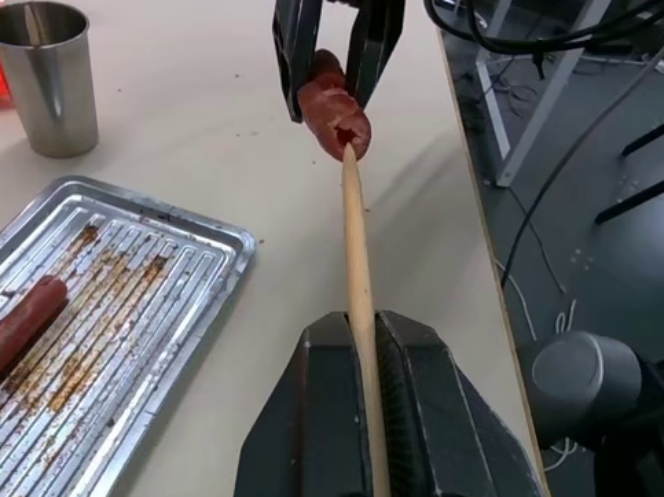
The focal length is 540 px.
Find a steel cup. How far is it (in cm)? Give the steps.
Position in the image: (43, 73)
Edge pixels: (10, 93), (89, 59)
Span in pixels = √((89 - 10)² + (93 - 59)²) = 86 px
True span ≈ 5.4 cm
Depth = focal length × true span / span in pixels = 540 × 5.4 / 86 = 33.9 cm
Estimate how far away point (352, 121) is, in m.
0.165
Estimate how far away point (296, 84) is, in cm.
18.3
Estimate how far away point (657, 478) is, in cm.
35.5
